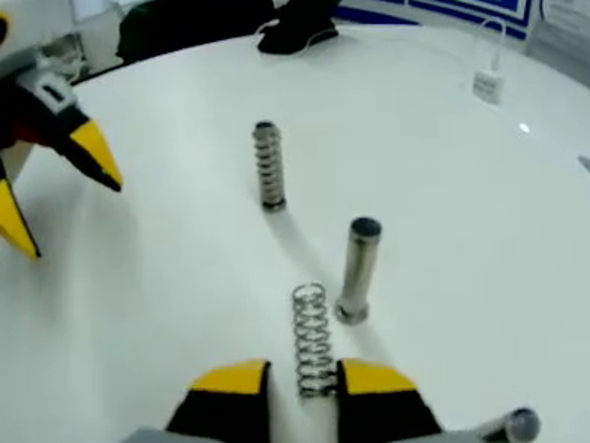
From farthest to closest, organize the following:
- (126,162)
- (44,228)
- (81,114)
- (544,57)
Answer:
(544,57), (126,162), (44,228), (81,114)

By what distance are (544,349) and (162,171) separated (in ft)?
0.944

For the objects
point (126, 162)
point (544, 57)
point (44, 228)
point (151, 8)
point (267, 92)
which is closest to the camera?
point (44, 228)

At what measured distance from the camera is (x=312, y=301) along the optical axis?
5.92 inches

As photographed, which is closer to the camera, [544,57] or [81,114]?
[81,114]

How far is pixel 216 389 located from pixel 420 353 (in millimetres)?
91

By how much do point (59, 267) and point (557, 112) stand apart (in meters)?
0.620

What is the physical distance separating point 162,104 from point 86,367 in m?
0.325

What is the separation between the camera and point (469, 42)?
2.191ft

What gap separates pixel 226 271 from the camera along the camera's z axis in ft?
0.543

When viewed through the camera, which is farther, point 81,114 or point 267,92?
point 267,92

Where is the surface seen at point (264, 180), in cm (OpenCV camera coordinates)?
(-1.8, -2.4, 18.4)

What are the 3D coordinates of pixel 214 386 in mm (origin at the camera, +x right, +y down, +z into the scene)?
(-26, 52, 87)

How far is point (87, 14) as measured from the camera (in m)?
2.801

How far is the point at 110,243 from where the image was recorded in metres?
0.183

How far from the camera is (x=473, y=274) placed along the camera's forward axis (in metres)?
0.155

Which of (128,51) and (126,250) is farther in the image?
(128,51)

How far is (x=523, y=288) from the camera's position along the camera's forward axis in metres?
0.144

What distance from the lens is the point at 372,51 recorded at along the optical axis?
1.631 feet

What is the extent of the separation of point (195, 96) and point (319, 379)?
350 millimetres

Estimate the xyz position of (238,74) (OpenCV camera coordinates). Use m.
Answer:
(-0.082, -0.211, 0.413)

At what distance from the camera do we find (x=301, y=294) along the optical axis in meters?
0.154

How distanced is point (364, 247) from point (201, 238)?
0.369 ft
